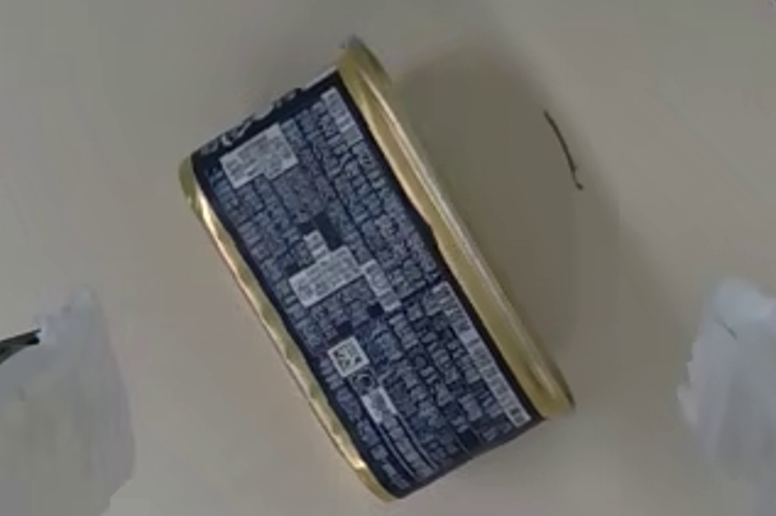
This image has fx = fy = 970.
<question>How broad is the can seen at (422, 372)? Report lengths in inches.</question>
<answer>roughly 2.0 inches</answer>
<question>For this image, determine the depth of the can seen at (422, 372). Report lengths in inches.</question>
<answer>roughly 8.4 inches</answer>
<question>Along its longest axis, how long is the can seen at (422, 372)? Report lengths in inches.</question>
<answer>roughly 3.5 inches</answer>
